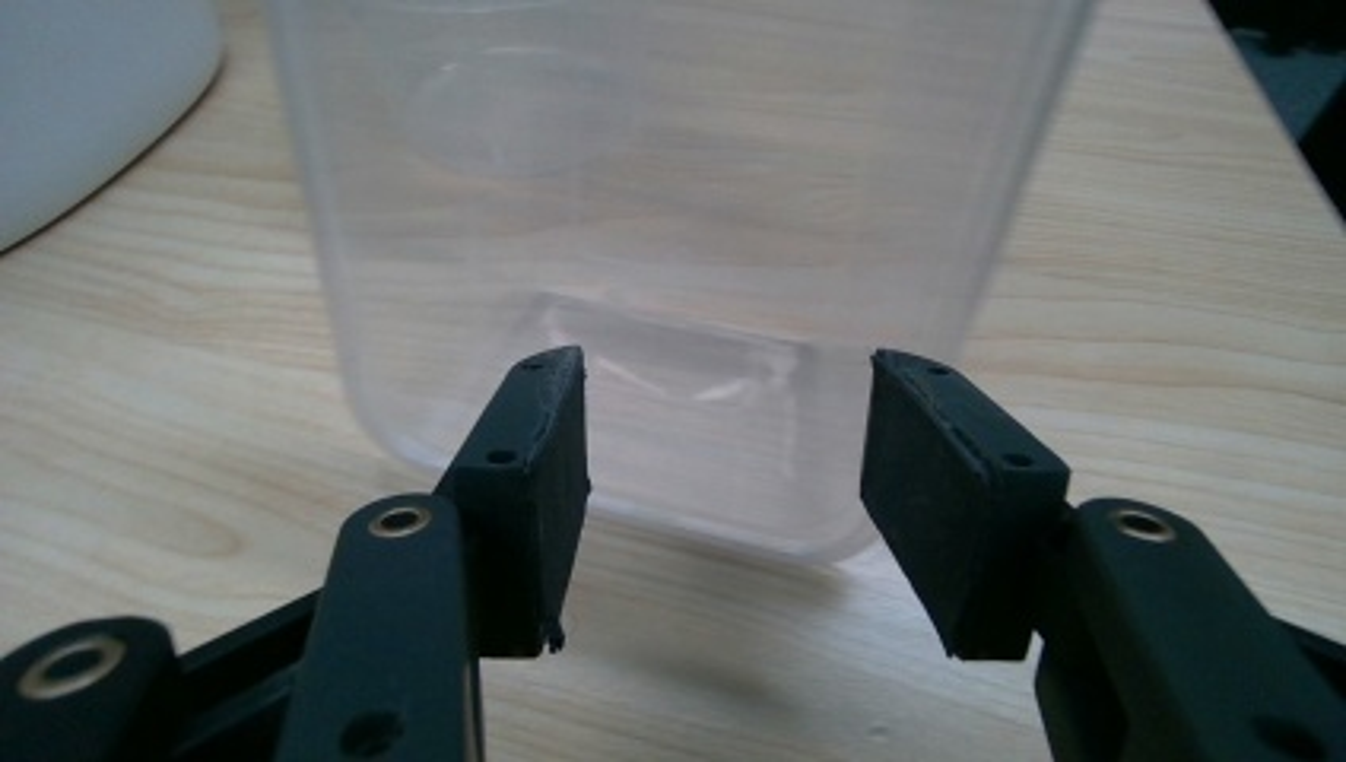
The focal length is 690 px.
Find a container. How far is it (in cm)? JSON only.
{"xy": [690, 185], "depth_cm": 22.9}
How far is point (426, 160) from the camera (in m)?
0.236
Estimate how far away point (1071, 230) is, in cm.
22.0
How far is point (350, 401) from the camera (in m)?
0.172
